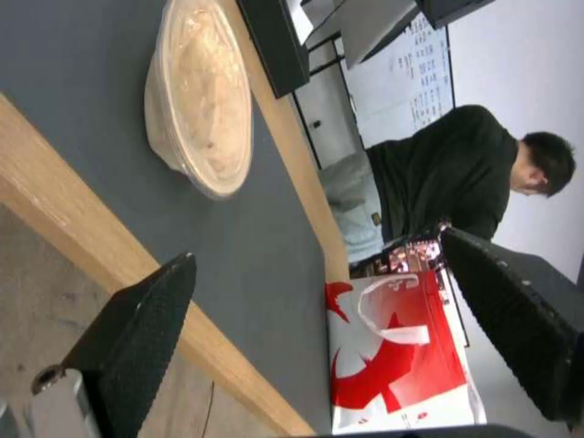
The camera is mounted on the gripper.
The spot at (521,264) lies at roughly 0.087 metres from the camera.
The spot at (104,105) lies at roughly 0.253 metres from the camera.
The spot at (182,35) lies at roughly 0.319 metres from the camera.
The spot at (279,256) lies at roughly 0.550 metres from the camera.
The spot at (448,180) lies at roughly 1.170 metres from the camera.
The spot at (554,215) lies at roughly 3.032 metres from the camera.
